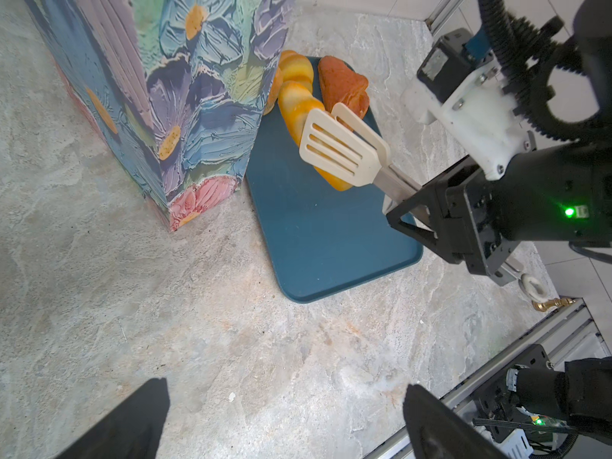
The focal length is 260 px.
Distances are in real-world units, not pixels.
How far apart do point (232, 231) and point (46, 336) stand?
21.1cm

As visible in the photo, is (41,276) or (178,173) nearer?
(178,173)

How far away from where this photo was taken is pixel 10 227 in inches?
9.58

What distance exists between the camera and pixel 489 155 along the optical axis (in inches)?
7.10

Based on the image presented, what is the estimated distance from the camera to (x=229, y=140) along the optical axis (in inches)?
9.63

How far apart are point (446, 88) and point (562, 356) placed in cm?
60.8

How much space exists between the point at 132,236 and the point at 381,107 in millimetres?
491

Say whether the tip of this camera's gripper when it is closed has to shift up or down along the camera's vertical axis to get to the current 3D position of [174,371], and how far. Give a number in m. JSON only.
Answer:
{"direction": "down", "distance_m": 0.089}

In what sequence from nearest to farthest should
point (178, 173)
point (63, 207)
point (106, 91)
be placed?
point (106, 91) → point (178, 173) → point (63, 207)

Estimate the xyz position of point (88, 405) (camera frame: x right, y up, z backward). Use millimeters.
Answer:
(-211, -159, -226)

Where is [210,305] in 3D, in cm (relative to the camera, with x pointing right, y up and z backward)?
(-11.6, -8.6, -29.9)

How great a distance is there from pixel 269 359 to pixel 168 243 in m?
0.181

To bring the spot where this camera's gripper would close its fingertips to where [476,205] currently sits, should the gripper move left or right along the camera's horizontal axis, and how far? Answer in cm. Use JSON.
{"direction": "right", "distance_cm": 11.9}

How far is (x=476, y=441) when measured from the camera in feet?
0.220

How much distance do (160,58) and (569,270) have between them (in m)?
0.837

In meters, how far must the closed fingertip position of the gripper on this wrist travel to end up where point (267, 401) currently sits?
0.245

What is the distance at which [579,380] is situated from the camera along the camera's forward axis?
0.368 metres

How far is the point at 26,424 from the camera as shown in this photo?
8.05 inches

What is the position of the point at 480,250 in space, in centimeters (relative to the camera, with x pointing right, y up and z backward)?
(11.7, -1.4, -18.2)

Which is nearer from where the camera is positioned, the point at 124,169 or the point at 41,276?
the point at 41,276

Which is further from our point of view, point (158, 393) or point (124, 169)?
point (124, 169)

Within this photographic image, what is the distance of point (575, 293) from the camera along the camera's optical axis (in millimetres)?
618

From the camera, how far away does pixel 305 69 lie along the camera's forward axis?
0.410 meters

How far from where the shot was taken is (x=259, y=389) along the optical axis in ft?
0.960

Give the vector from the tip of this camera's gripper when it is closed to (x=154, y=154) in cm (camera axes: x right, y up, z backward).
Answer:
(-10.2, 10.6, -9.0)

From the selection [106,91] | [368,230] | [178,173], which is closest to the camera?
[106,91]

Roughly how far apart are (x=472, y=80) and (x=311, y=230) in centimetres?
24.4
